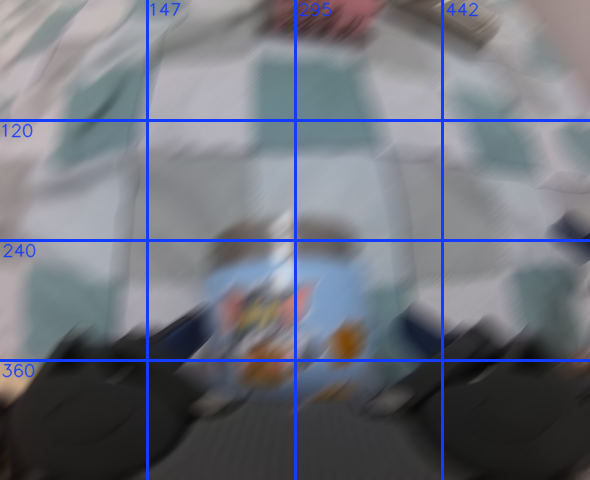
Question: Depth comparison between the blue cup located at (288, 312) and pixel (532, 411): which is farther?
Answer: The blue cup located at (288, 312)

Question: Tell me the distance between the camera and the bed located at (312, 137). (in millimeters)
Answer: 220 mm

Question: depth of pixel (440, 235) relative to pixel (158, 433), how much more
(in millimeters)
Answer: 160 mm

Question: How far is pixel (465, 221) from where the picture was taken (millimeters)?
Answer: 211 mm

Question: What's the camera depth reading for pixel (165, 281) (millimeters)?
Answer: 180 mm

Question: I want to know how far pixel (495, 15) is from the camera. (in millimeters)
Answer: 316 mm

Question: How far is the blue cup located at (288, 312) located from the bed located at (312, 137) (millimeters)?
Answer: 155 mm

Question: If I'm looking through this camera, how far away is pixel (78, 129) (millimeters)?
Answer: 199 mm

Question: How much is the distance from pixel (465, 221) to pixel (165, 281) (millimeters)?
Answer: 222 mm

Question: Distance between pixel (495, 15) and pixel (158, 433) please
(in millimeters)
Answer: 611 mm

